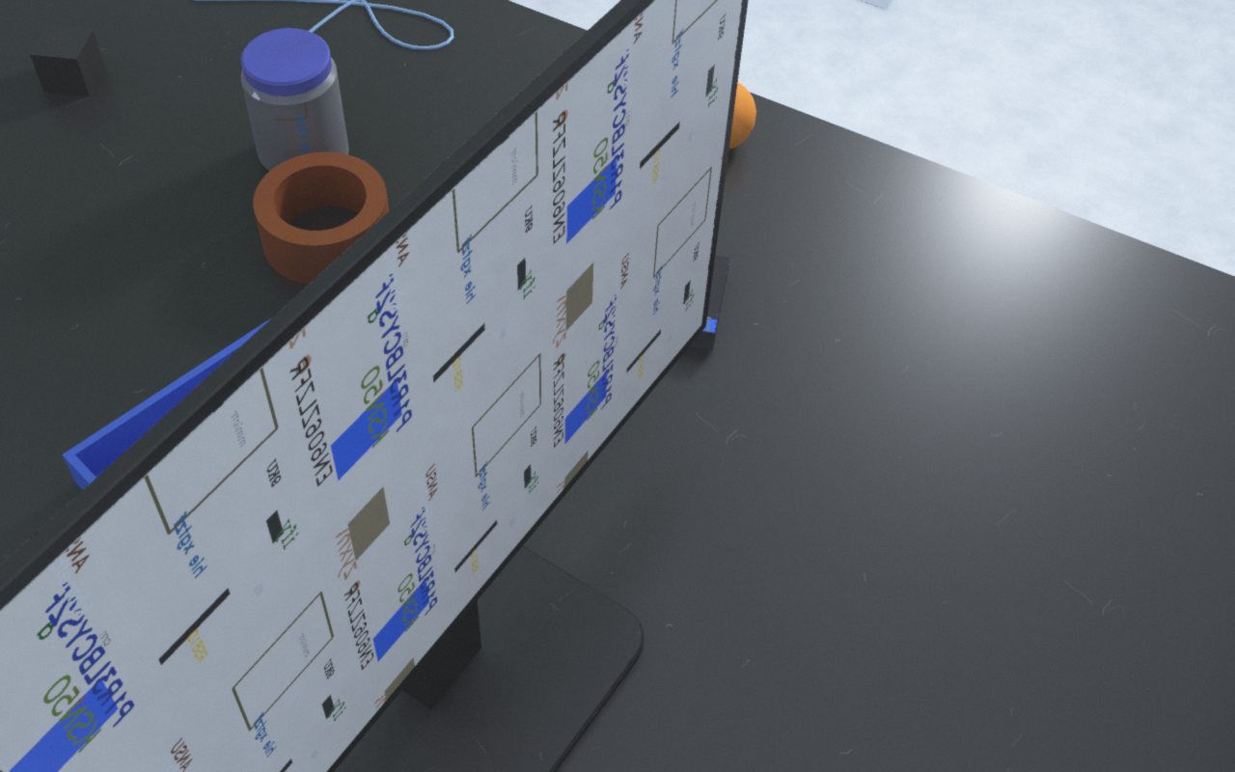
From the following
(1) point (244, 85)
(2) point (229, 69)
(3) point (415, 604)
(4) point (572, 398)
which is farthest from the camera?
(2) point (229, 69)

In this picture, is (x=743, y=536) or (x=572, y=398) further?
(x=743, y=536)

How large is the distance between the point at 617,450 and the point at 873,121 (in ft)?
5.37

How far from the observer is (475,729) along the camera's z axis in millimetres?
928

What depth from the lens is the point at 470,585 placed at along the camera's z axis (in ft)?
2.81

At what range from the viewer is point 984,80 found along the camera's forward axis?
8.657 ft

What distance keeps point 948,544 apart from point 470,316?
498mm

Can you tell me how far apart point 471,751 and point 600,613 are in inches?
5.19

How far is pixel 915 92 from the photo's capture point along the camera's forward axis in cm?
261.2

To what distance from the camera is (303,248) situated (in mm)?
1137

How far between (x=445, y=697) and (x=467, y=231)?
412mm

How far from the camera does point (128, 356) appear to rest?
3.672 ft

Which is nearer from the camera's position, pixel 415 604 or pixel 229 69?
pixel 415 604

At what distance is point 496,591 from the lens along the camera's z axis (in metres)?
0.99

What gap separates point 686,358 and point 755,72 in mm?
1607

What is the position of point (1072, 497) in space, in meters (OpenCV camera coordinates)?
(0.343, 0.084, 1.068)

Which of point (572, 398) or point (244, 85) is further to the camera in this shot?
point (244, 85)

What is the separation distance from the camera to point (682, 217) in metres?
0.87

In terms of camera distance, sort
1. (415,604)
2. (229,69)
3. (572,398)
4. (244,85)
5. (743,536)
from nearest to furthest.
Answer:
1. (415,604)
2. (572,398)
3. (743,536)
4. (244,85)
5. (229,69)

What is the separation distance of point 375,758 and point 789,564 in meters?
0.32

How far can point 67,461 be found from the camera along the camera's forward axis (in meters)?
1.02

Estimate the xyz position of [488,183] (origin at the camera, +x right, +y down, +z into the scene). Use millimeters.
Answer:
(-58, -91, 635)

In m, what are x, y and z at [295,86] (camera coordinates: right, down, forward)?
(-0.263, -0.245, 1.155)
